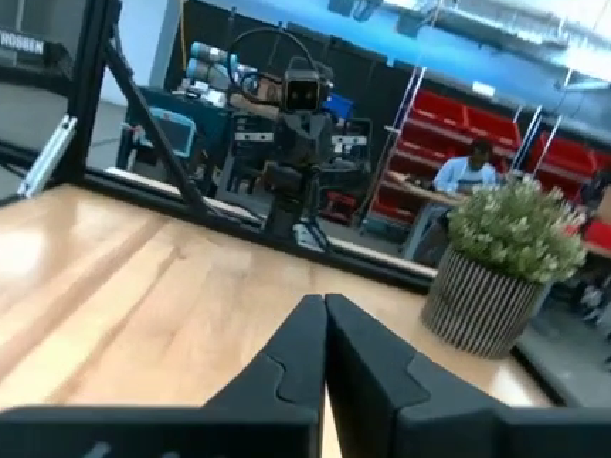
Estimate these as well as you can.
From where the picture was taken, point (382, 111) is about 4297 mm away.
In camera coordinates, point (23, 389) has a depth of 299 mm.
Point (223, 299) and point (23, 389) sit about 250 mm from each other.
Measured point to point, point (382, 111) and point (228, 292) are 4005 mm apart.
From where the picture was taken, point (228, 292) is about 547 mm away.
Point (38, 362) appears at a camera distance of 328 mm.
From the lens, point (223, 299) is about 527 mm away.
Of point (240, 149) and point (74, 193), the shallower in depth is point (240, 149).
